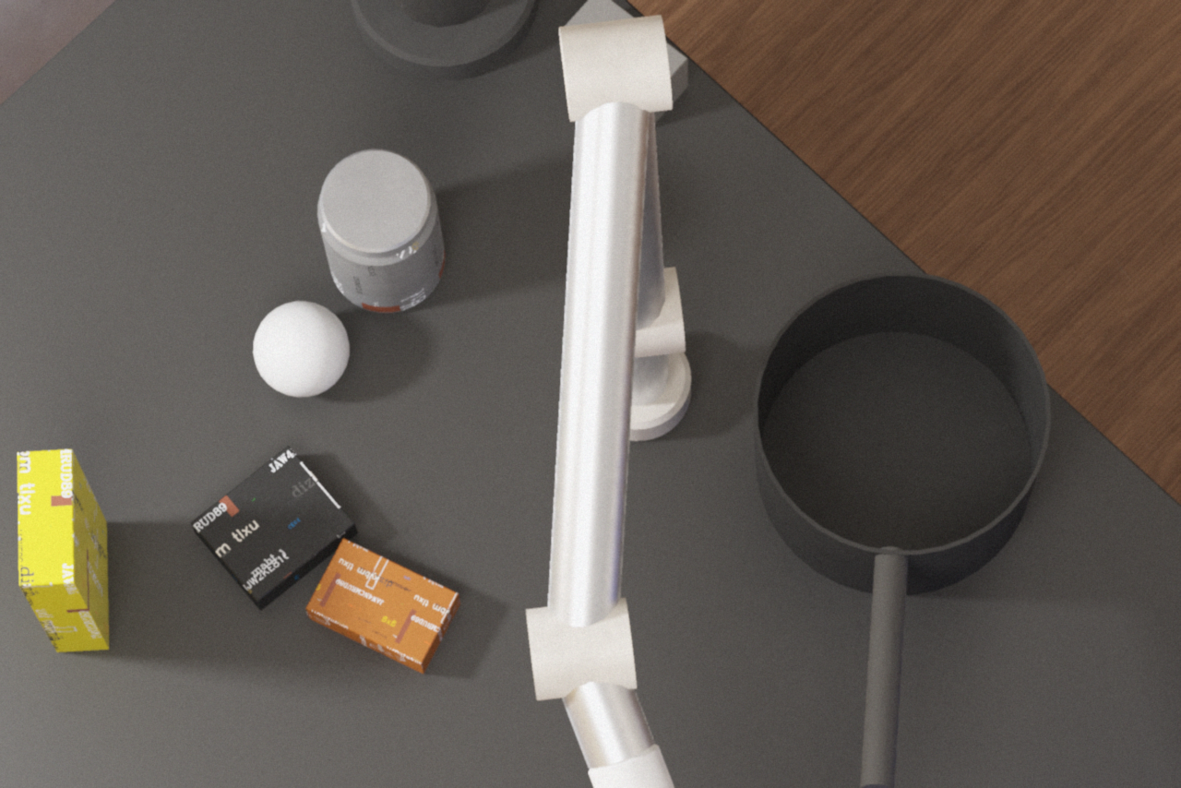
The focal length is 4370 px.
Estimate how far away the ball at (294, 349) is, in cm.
303.6
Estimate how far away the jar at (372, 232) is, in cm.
300.0
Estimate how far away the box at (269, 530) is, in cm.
300.4
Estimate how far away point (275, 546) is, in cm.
301.2
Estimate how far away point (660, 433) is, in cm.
304.6
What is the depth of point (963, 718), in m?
2.990
